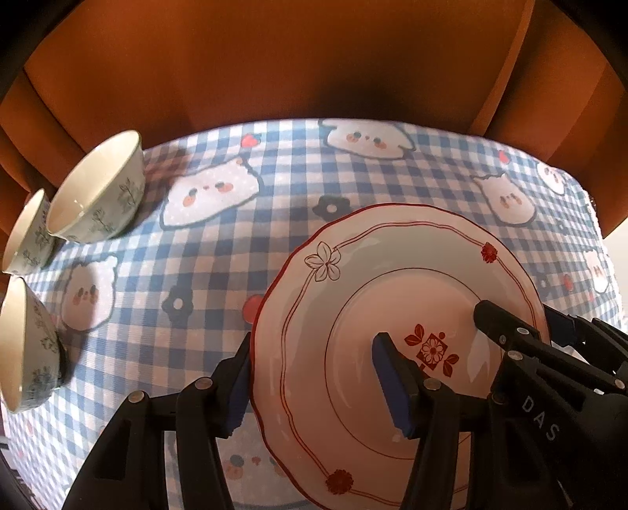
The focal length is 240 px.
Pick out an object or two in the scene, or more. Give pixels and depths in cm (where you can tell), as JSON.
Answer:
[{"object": "orange-brown curtain", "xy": [274, 59]}, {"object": "checked tablecloth", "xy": [274, 188], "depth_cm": 20.7}, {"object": "white plate", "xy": [392, 251], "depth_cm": 13.7}]

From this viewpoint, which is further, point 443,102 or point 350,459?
point 443,102

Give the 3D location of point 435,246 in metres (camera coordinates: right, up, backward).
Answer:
(0.074, 0.017, -0.136)

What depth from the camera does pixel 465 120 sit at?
22.8 cm

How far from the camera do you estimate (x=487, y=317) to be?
0.116 m

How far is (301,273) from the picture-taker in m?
0.122

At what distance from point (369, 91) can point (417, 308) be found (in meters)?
0.249

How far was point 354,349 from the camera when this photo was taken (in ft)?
0.412

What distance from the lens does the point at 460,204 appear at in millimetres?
206

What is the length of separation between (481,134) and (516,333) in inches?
12.33

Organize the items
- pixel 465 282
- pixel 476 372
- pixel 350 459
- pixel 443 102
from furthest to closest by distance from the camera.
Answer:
1. pixel 443 102
2. pixel 465 282
3. pixel 476 372
4. pixel 350 459

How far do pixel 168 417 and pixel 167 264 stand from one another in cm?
14.6

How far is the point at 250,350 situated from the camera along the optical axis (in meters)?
0.100

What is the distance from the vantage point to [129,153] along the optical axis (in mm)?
137

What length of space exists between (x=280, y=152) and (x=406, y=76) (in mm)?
174

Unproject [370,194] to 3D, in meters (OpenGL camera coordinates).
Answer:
(0.049, 0.072, -0.205)

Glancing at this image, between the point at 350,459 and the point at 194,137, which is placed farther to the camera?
the point at 194,137

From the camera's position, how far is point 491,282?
126 millimetres
